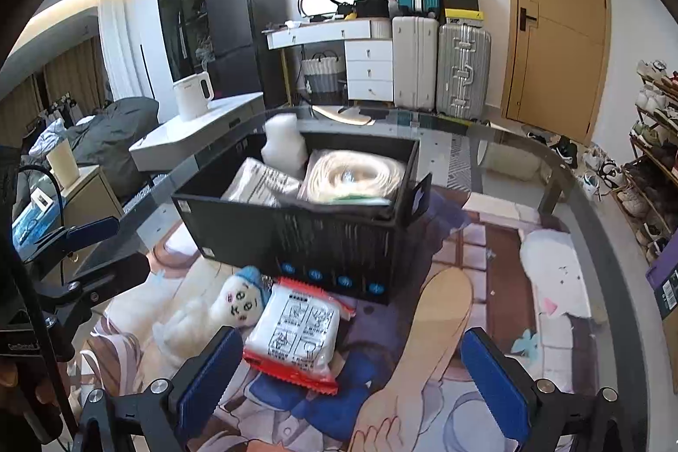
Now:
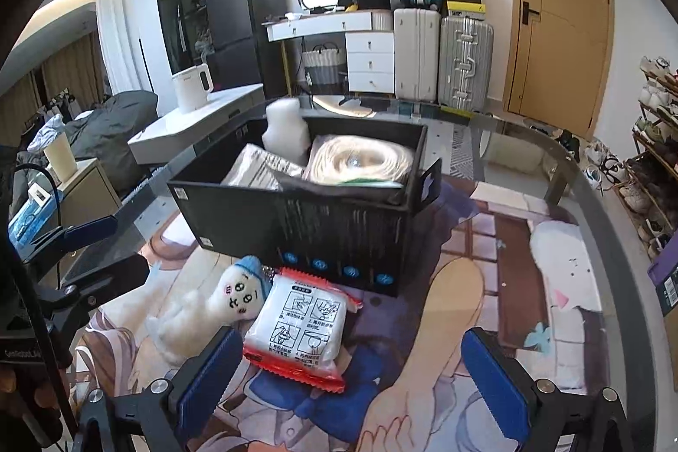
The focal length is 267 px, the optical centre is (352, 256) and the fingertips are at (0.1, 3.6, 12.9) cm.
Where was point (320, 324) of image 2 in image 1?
[315, 331]
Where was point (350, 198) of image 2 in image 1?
[342, 214]
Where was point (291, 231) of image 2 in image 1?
[289, 245]
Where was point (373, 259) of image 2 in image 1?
[365, 269]
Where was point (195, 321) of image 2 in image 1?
[199, 327]
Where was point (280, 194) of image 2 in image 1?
[277, 209]
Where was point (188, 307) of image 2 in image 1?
[191, 313]
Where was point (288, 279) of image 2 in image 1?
[285, 288]
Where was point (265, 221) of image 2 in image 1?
[264, 232]
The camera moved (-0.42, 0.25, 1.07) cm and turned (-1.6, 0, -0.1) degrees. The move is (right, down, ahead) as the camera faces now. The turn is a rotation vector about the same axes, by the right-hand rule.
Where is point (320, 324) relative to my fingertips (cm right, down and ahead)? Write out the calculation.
In image 1: (315, 331)
Lens distortion: small
Without the rotation = (315, 331) rotated by (1.6, 0, 0.1) degrees = (315, 323)
Parallax in x = 315 - 320 = -5 px, too small to triangulate
Depth by eye ≈ 13.9 cm
Right of the camera = (x - centre x) × depth / focal length = (320 - 352) × 13.9 / 267 = -1.7 cm
Down from the camera = (y - centre y) × depth / focal length = (324 - 256) × 13.9 / 267 = 3.5 cm
Offset = (right, down, depth) - fingertips = (-1.7, 3.5, 13.9) - (0.1, 3.6, 12.9) = (-1.8, -0.1, 1.0) cm
Between the fingers? maybe
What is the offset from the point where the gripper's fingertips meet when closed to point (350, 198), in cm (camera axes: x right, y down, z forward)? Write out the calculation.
In image 1: (342, 214)
Lens distortion: small
Without the rotation = (342, 214) rotated by (1.6, 0, 0.1) degrees = (342, 206)
Parallax in x = 342 - 350 = -8 px, too small to triangulate
Depth by eye ≈ 12.6 cm
Right of the camera = (x - centre x) × depth / focal length = (350 - 352) × 12.6 / 267 = -0.1 cm
Down from the camera = (y - centre y) × depth / focal length = (198 - 256) × 12.6 / 267 = -2.7 cm
Offset = (right, down, depth) - fingertips = (-0.1, -2.7, 12.6) - (0.1, 3.6, 12.9) = (-0.2, -6.3, -0.3) cm
Between the fingers? no
